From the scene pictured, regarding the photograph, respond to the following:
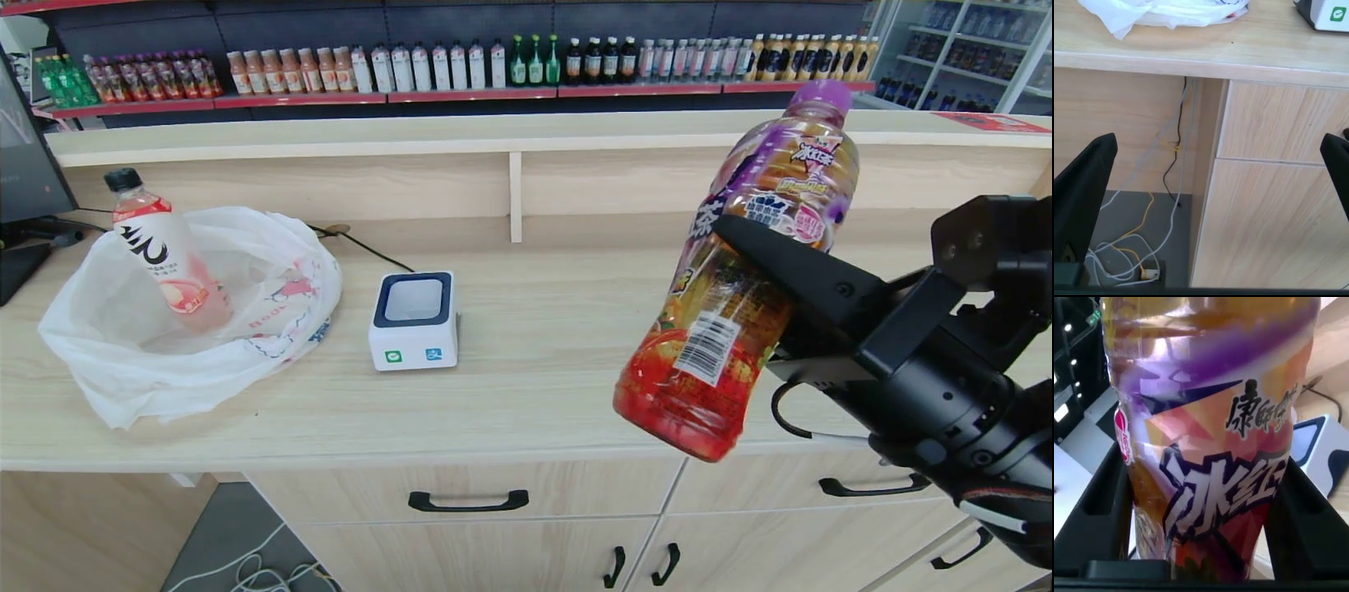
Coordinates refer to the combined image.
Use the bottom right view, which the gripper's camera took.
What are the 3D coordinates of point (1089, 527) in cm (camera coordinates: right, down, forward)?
(-3.1, 2.3, 7.2)

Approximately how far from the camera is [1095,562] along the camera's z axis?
2.40 inches

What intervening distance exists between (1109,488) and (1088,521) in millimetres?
16

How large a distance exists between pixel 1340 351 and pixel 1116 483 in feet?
2.357

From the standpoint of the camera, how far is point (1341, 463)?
1.341ft

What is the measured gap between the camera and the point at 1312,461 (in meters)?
0.388

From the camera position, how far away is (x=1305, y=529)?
7.8 cm

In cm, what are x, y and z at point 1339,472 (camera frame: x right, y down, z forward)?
(19.5, 4.1, 40.6)

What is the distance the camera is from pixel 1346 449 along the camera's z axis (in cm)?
41.6

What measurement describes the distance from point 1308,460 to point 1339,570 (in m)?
0.339

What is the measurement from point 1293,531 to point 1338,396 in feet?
1.905

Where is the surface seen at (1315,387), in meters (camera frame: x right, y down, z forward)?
(0.282, -0.142, 0.706)

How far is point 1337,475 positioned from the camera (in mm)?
403

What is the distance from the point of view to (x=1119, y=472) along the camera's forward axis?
93 millimetres

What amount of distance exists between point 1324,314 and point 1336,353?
105mm

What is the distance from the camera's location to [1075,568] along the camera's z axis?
61 mm

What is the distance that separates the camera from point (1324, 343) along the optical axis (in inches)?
26.67

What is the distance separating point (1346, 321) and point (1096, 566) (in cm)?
69.5
